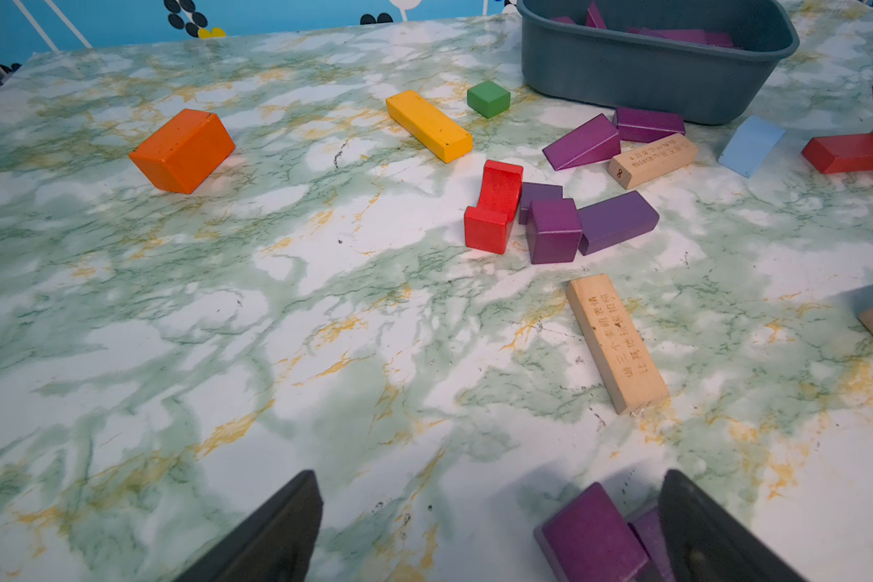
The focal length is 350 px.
need to line up on the light-blue block, how much each way
(in millimeters) Tell me briefly.
217mm to the right and 59mm up, roughly.
I need the approach-axis distance from the fingertips to the light-blue block. (in millimeters) Tell me briefly.
Around 241mm to go.
